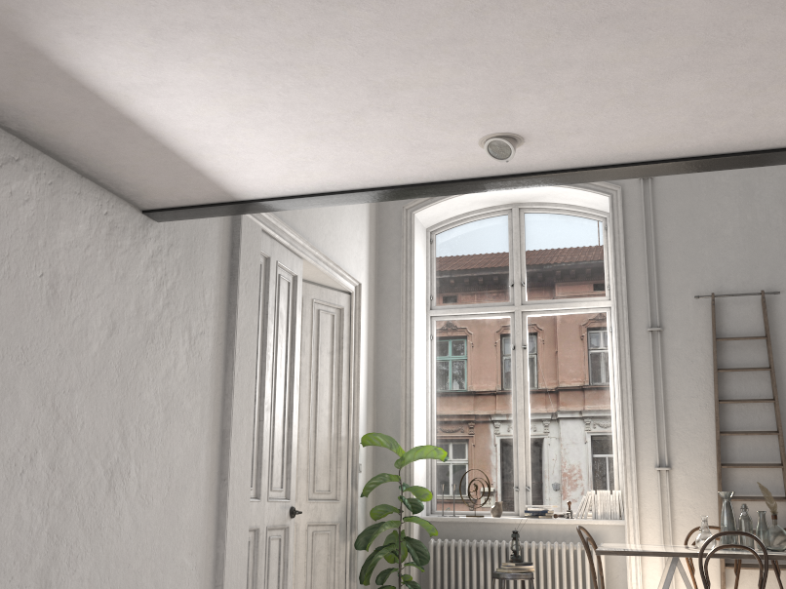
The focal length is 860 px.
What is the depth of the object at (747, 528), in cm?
582.5
